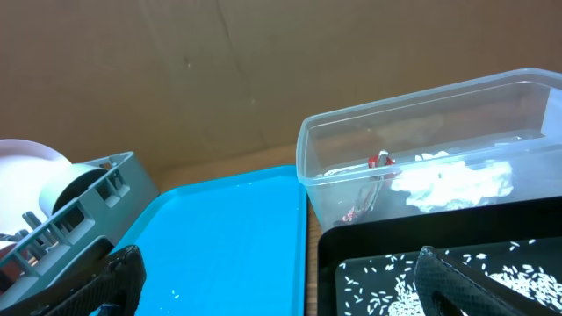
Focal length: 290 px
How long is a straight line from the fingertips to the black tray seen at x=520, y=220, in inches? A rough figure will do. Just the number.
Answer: 11
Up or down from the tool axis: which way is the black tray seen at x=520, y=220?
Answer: down
